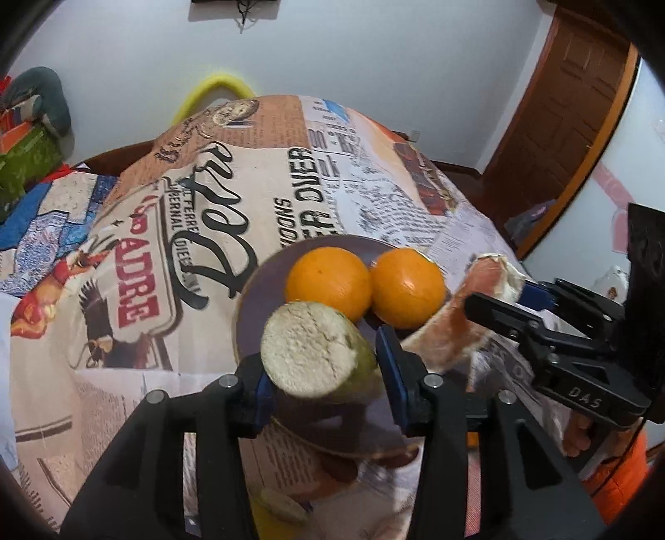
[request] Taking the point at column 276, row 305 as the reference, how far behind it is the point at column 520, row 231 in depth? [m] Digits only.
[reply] 1.18
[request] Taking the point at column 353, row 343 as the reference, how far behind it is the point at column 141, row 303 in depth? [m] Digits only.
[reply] 0.07
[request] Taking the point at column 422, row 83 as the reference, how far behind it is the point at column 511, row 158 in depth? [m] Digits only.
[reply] 0.37
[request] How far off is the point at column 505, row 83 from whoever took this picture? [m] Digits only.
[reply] 1.26
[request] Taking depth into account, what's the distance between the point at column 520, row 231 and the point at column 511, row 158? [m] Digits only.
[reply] 0.72
